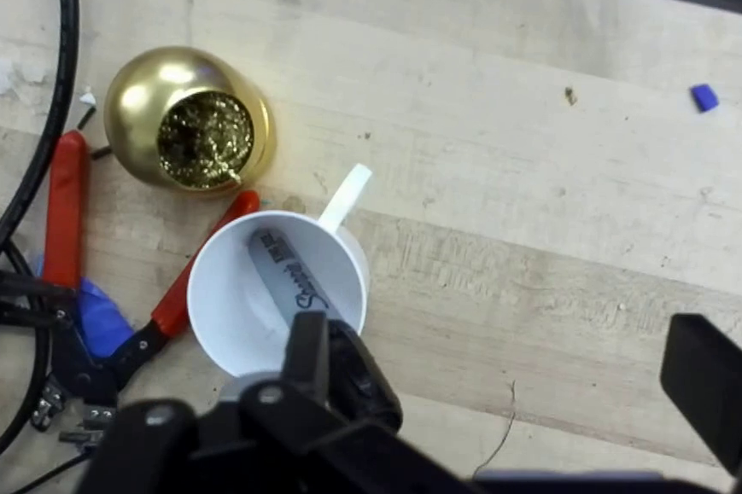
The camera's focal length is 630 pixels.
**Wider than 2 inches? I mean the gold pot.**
Yes

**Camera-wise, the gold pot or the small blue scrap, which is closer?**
The gold pot

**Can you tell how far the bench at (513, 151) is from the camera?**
~12.7 inches

